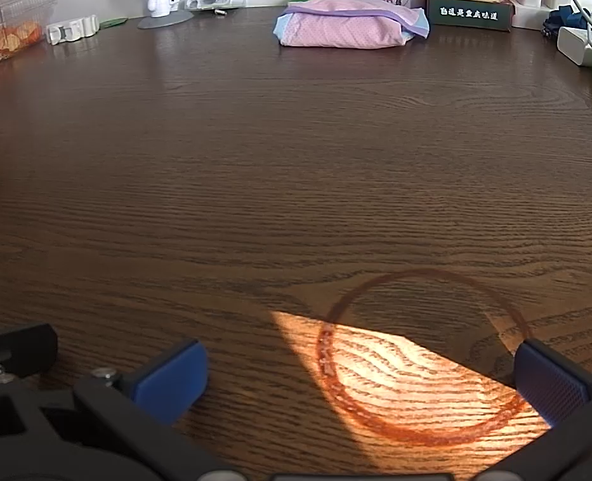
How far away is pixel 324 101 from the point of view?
1.097 ft

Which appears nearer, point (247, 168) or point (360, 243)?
point (360, 243)

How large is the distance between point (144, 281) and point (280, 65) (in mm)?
277

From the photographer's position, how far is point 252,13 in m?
0.612

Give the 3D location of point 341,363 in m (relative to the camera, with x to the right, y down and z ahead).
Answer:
(0.015, 0.042, 0.158)

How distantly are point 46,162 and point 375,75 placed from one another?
0.878 ft

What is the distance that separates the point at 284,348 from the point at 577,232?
0.148 m

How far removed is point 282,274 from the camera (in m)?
0.195

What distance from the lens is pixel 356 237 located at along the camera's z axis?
21.0 cm

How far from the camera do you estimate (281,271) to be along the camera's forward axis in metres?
0.197

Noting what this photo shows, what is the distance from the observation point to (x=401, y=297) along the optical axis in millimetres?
179

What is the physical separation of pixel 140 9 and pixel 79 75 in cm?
32.6

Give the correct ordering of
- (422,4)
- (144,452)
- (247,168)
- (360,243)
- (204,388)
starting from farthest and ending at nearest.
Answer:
(422,4), (247,168), (360,243), (204,388), (144,452)

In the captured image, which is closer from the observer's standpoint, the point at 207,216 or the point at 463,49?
the point at 207,216

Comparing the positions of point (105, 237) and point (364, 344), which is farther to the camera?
point (105, 237)

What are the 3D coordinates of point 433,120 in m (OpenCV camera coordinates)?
(0.090, -0.081, 0.299)

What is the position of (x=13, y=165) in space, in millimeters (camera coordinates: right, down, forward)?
(-214, -54, 306)

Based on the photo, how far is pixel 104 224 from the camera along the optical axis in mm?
235

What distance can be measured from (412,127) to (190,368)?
0.737 ft

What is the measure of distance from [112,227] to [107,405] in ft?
0.556

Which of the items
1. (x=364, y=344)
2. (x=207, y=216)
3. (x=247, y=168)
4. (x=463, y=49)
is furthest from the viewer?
(x=463, y=49)

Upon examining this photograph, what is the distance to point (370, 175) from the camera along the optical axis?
0.817 ft

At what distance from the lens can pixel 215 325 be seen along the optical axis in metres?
0.176
